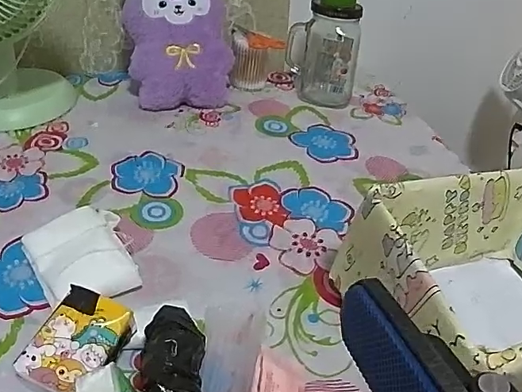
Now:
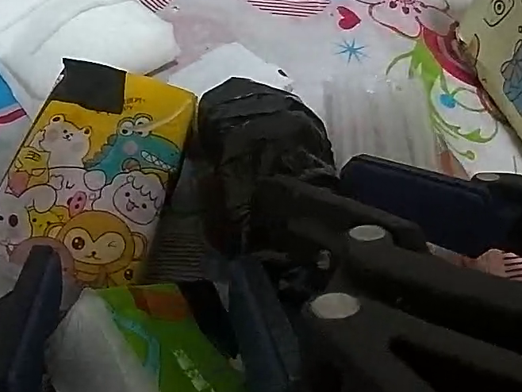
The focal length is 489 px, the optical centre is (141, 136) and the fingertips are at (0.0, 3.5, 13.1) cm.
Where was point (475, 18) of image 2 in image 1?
[338, 265]
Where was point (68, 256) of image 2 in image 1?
[56, 377]
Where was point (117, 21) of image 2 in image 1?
[106, 262]
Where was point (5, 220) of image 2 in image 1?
[30, 357]
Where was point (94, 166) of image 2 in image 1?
[75, 339]
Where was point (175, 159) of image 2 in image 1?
[115, 340]
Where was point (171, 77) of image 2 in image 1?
[128, 298]
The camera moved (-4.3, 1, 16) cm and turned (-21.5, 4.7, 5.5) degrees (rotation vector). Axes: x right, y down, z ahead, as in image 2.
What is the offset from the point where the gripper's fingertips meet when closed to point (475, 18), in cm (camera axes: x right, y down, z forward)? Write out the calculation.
In image 1: (338, 265)
Lens distortion: too large to triangulate
Depth by eye ≈ 19.1 cm
Right of the camera ≈ 16.2 cm
Down from the camera ≈ -5.7 cm
Offset = (right, down, depth) − fingertips = (16.2, -5.7, 19.1) − (0.0, 3.5, 13.1) = (16.2, -9.2, 6.0) cm
Would closing now pinch that exact spot? no
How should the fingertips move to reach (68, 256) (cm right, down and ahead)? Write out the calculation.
In image 1: (56, 377)
Lens distortion: too large to triangulate
Depth by eye ≈ 13.3 cm
Right of the camera = (x − centre x) × depth ÷ focal length = (68 − 141) × 13.3 ÷ 489 = -2.0 cm
Down from the camera = (y − centre y) × depth ÷ focal length = (256 − 136) × 13.3 ÷ 489 = 3.3 cm
Offset = (right, down, depth) − fingertips = (-2.0, 3.3, 13.3) − (0.0, 3.5, 13.1) = (-2.0, -0.2, 0.2) cm
Would closing now pinch that exact spot? maybe
